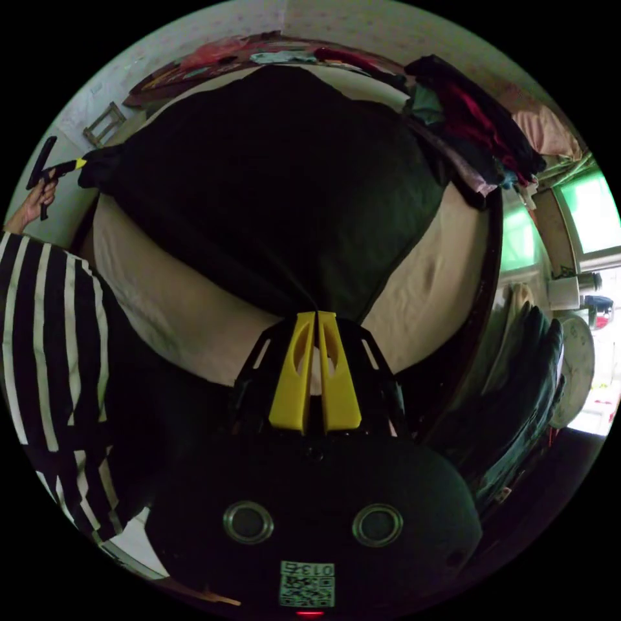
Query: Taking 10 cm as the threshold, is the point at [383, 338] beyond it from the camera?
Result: Yes.
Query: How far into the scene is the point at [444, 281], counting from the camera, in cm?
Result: 25.8 cm.
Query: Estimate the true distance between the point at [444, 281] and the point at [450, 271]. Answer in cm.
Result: 2.9 cm.
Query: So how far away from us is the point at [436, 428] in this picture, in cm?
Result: 20.5 cm.
